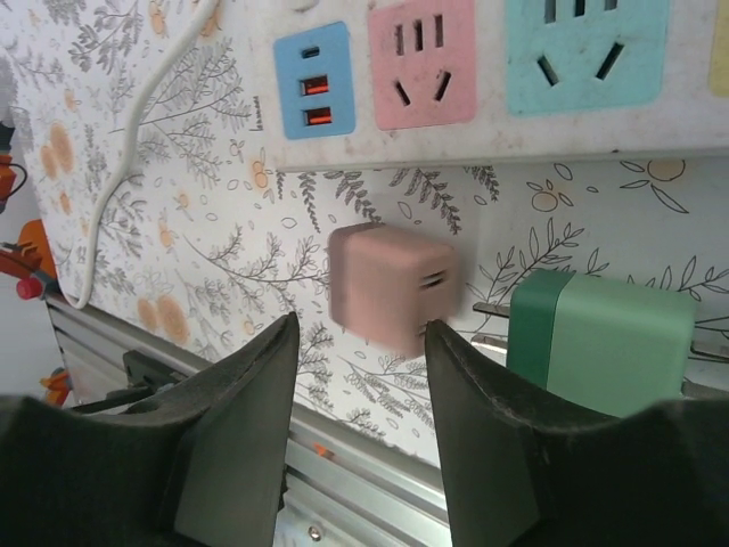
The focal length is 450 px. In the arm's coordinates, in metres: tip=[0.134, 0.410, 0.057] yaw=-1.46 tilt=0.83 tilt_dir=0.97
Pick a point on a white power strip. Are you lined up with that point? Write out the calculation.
White power strip: at (478, 80)
Where the gripper would land if it went straight down: (389, 313)
Error right in the picture ≈ 0.028 m
Error up in the picture ≈ 0.076 m
Picture right, in the arm's axes = (cos(yaw), sin(yaw)) = (cos(-1.46), sin(-1.46)) = (0.111, -0.994)
Picture up, in the arm's axes = (-sin(yaw), cos(yaw)) = (0.994, 0.111)
Move = error right × picture right + error up × picture up = 0.028 × (0.111, -0.994) + 0.076 × (0.994, 0.111) = (0.079, -0.019) m
Goal = tip + move = (0.134, 0.410) + (0.079, -0.019) = (0.213, 0.391) m
Distance to move = √(0.079² + (-0.019)²) = 0.081 m
Lined up (within 0.02 m)? 0.081 ≥ 0.02, so no
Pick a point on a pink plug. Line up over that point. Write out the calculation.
Pink plug: at (393, 285)
Where the gripper would land if it went straight down: (389, 313)
Error right in the picture ≈ 0.002 m
Error up in the picture ≈ 0.011 m
Picture right, in the arm's axes = (cos(yaw), sin(yaw)) = (cos(-1.46), sin(-1.46)) = (0.111, -0.994)
Picture up, in the arm's axes = (-sin(yaw), cos(yaw)) = (0.994, 0.111)
Move = error right × picture right + error up × picture up = 0.002 × (0.111, -0.994) + 0.011 × (0.994, 0.111) = (0.011, -0.001) m
Goal = tip + move = (0.134, 0.410) + (0.011, -0.001) = (0.145, 0.409) m
Distance to move = √(0.011² + (-0.001)²) = 0.011 m
Lined up before the move (within 0.02 m)? 0.011 < 0.02, so yes
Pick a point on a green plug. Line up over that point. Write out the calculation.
Green plug: at (604, 342)
Where the gripper would land if it went straight down: (389, 313)
Error right in the picture ≈ 0.069 m
Error up in the picture ≈ 0.010 m (measured in the arm's xy plane; from this camera angle, the point appears below the landing spot)
Picture right, in the arm's axes = (cos(yaw), sin(yaw)) = (cos(-1.46), sin(-1.46)) = (0.111, -0.994)
Picture up, in the arm's axes = (-sin(yaw), cos(yaw)) = (0.994, 0.111)
Move = error right × picture right + error up × picture up = 0.069 × (0.111, -0.994) + 0.010 × (0.994, 0.111) = (0.018, -0.067) m
Goal = tip + move = (0.134, 0.410) + (0.018, -0.067) = (0.152, 0.343) m
Distance to move = √(0.018² + (-0.067)²) = 0.069 m
Lined up before the move (within 0.02 m)? 0.069 ≥ 0.02, so no
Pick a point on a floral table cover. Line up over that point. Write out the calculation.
Floral table cover: at (205, 228)
Where the gripper would land if it went straight down: (389, 313)
Error right in the picture ≈ -0.157 m
Error up in the picture ≈ -0.002 m
Picture right, in the arm's axes = (cos(yaw), sin(yaw)) = (cos(-1.46), sin(-1.46)) = (0.111, -0.994)
Picture up, in the arm's axes = (-sin(yaw), cos(yaw)) = (0.994, 0.111)
Move = error right × picture right + error up × picture up = -0.157 × (0.111, -0.994) + (-0.002) × (0.994, 0.111) = (-0.019, 0.156) m
Goal = tip + move = (0.134, 0.410) + (-0.019, 0.156) = (0.115, 0.566) m
Distance to move = √((-0.019)² + 0.156²) = 0.157 m
Lined up before the move (within 0.02 m)? 0.157 ≥ 0.02, so no
